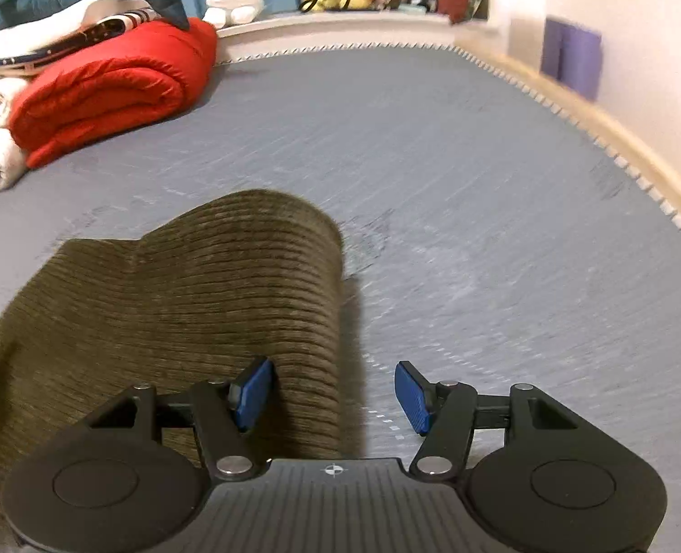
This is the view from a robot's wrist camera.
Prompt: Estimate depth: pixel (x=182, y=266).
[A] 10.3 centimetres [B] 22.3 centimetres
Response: [B]

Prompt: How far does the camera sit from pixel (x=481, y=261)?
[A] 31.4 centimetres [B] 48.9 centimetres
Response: [A]

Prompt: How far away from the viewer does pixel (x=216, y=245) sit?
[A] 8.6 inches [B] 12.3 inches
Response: [A]

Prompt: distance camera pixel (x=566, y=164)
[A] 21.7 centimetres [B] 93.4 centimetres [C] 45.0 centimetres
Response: [C]

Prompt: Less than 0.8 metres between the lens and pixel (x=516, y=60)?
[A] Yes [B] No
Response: [B]

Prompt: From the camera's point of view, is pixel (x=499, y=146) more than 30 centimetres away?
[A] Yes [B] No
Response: [A]

